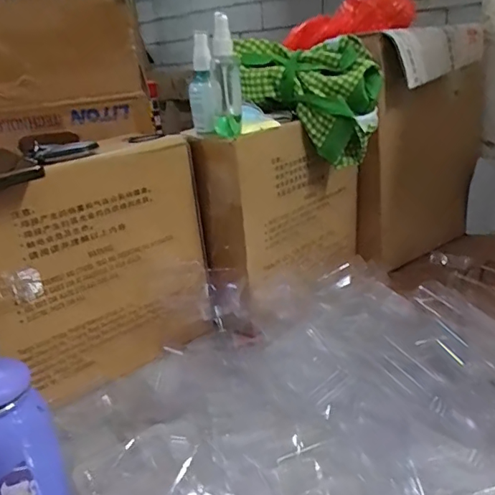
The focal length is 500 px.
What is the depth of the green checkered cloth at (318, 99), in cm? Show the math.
Endpoints: (240, 86), (382, 86)
True span ≈ 19.5 cm
Apparent span = 382 - 240 = 142 px
Depth = focal length * true span / apparent span = 500 * 19.5 / 142 = 68.7 cm
